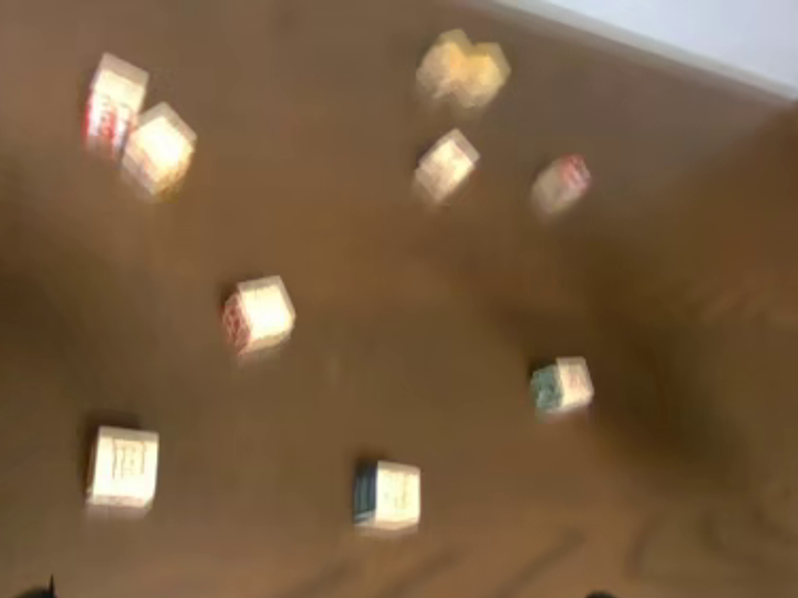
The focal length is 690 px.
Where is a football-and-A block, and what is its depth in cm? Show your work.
Position in the image: (387, 501)
Endpoints: (387, 463), (387, 531)
Size in pixels = 531 - 463 = 68 px
Physical size ≈ 4.2 cm
Distance from the camera = focal length × physical size / size in pixels = 690 × 4.2 / 68 = 42.6 cm
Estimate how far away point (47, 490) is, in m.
0.362
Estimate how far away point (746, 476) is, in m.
0.619
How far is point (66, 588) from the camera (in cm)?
35.0
